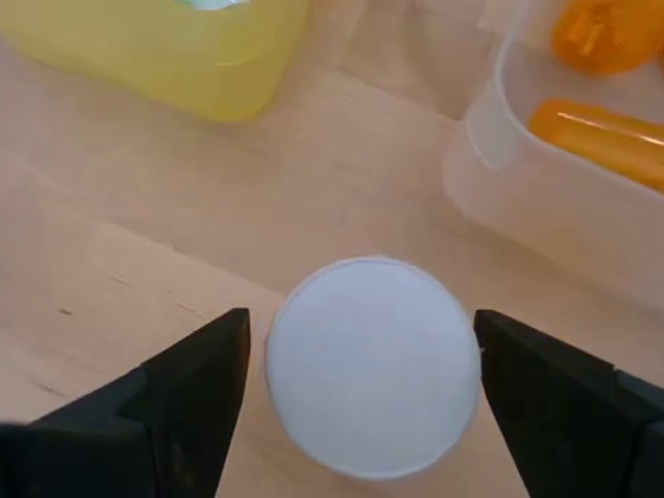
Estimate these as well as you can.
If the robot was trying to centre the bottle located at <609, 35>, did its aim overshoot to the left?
yes

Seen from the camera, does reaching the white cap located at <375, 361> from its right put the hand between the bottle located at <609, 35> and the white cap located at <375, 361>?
yes

